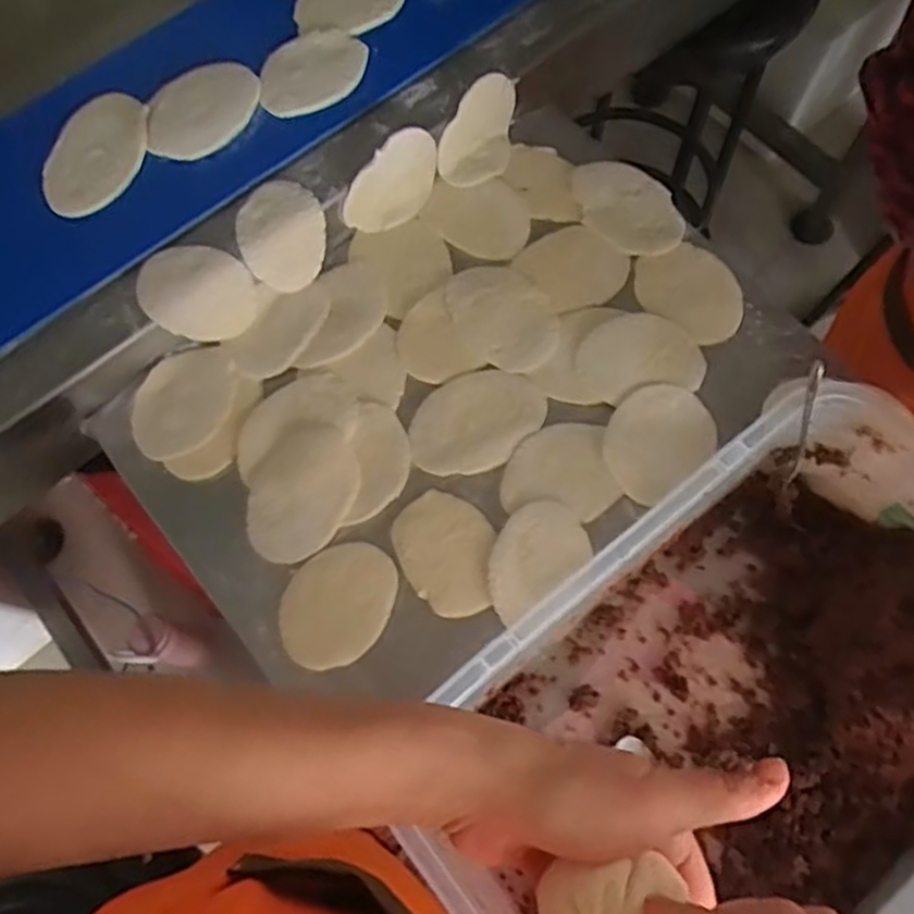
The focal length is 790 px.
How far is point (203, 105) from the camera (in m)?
0.645
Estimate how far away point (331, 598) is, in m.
0.562
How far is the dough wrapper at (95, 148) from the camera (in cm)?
63.8
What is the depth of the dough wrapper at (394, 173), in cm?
64.8
